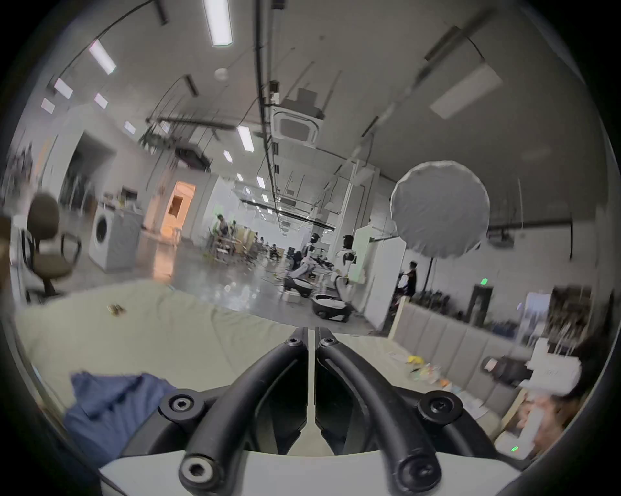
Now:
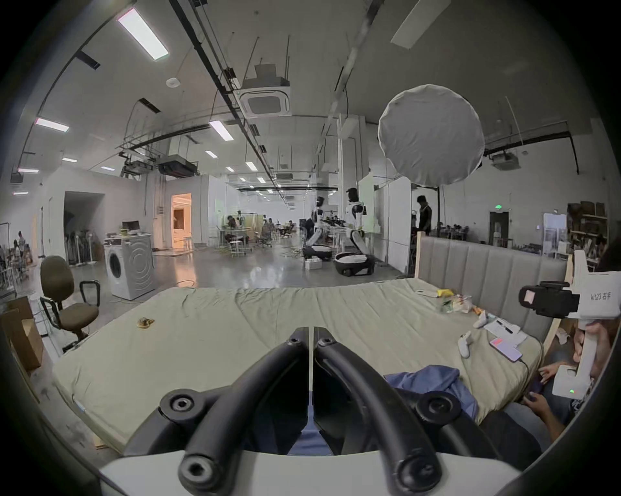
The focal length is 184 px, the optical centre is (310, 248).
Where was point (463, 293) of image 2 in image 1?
[433, 363]
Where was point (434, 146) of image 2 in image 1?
[441, 227]
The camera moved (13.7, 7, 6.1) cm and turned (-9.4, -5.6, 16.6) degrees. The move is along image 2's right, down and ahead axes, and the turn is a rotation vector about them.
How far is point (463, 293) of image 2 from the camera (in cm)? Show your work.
Same point in image 1: (433, 363)
Lens distortion: too large to triangulate
Estimated depth ≈ 77.0 cm
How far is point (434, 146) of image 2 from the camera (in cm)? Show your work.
Same point in image 1: (441, 227)
Lens distortion: too large to triangulate
Estimated depth ≈ 91.6 cm
